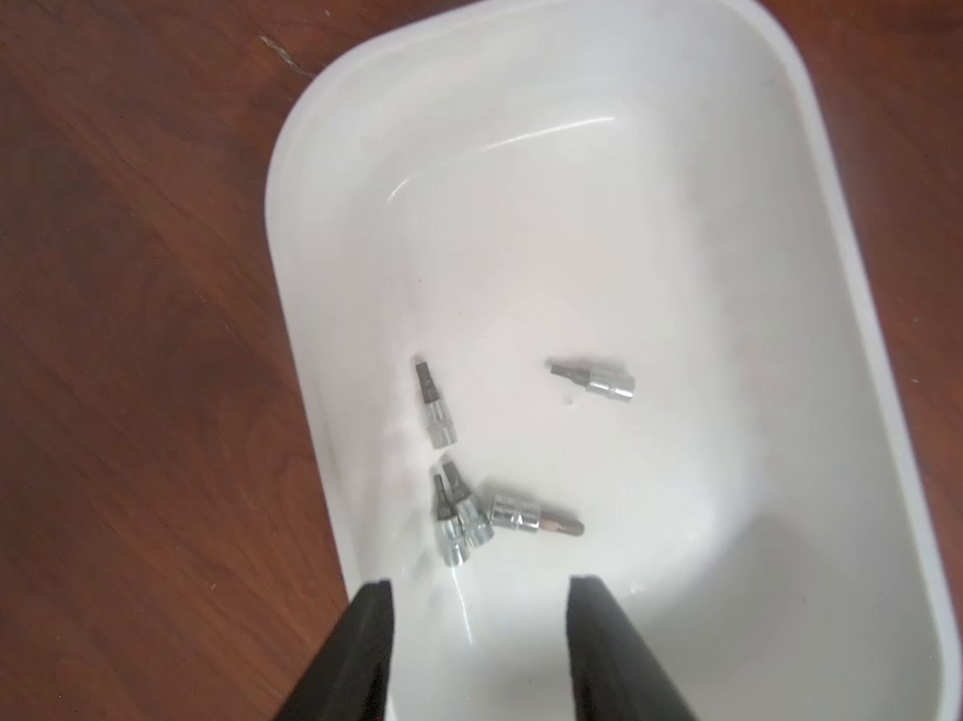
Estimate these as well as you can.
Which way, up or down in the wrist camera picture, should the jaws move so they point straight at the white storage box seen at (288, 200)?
I'd say up.
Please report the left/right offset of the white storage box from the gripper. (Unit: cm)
From here, 6.5cm to the left.
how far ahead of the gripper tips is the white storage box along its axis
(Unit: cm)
It's 9.4cm.
